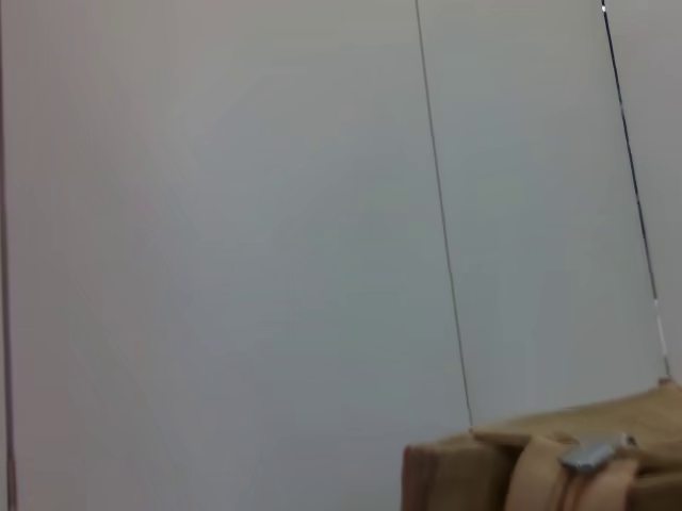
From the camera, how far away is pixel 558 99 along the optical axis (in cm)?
74.3

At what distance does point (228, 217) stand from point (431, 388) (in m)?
0.235

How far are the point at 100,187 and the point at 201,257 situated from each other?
0.241 ft

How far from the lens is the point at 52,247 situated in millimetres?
360

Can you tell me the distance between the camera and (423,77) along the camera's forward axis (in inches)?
22.36

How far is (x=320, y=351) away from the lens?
18.37 inches

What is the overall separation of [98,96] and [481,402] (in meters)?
0.409

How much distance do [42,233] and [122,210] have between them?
45 mm

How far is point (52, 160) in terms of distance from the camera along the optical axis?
0.360 metres

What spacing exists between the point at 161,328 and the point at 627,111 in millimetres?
700

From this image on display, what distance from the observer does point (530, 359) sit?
65.1 cm

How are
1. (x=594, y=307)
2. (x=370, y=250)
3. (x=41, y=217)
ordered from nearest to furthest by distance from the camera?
(x=41, y=217), (x=370, y=250), (x=594, y=307)

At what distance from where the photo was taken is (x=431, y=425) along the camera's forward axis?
0.539 m

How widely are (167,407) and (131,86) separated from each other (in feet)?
0.633

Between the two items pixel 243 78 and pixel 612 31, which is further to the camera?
pixel 612 31

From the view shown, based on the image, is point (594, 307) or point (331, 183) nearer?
point (331, 183)

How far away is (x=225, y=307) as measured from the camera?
16.50 inches

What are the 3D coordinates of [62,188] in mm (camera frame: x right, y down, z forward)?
(-150, -38, 362)

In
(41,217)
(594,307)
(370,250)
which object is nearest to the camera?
(41,217)

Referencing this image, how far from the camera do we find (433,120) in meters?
0.576

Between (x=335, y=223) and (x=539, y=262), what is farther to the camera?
(x=539, y=262)

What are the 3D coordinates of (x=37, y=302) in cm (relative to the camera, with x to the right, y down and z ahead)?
(-16.1, 2.4, 35.5)

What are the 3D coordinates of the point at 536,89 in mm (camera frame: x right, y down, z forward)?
(220, -183, 711)
